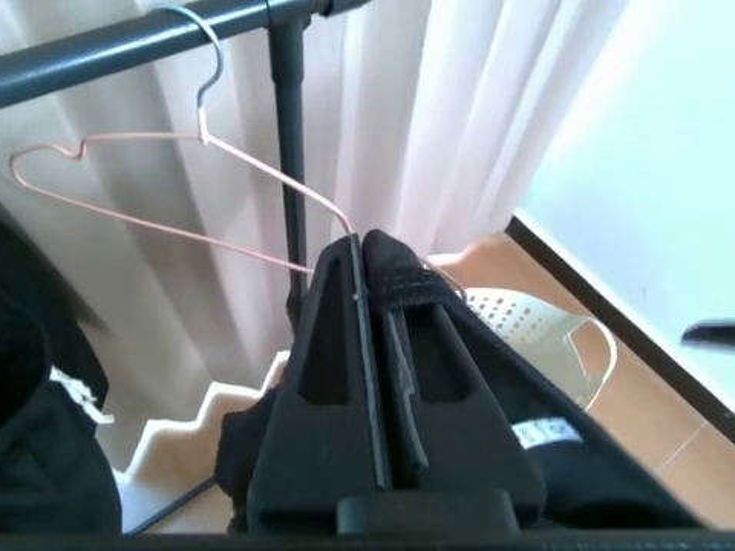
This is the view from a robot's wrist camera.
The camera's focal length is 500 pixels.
**Question:** Which one is closer to the lens, the surface at (169, 71) or the surface at (262, 77), in this image? Return JSON.
**Answer:** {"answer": "surface at (169, 71)"}

**Question:** Which one is closer to the lens, the surface at (199, 410) or the surface at (478, 106), in this image? Return JSON.
**Answer:** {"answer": "surface at (478, 106)"}

**Question:** Which one is closer to the lens, the surface at (103, 121) or the surface at (648, 394), in this image? Return JSON.
**Answer:** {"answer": "surface at (103, 121)"}

**Question:** In this photo, does the surface at (571, 372) lie less than 71 centimeters from the point the shot was taken from? Return JSON.
**Answer:** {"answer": false}

**Question:** how far between the surface at (199, 410) and the surface at (103, 121)
Answer in centimetres. Return JSON.
**Answer:** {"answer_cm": 90.9}

**Question:** What distance is there between the surface at (571, 372) and the surface at (169, 71) (centimetres)? Return JSON.
**Answer:** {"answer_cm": 101.8}

**Question:** Using depth, how far is the surface at (262, 77) from the surface at (648, 394) (centimetres)? Return JSON.
**Answer:** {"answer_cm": 134.3}

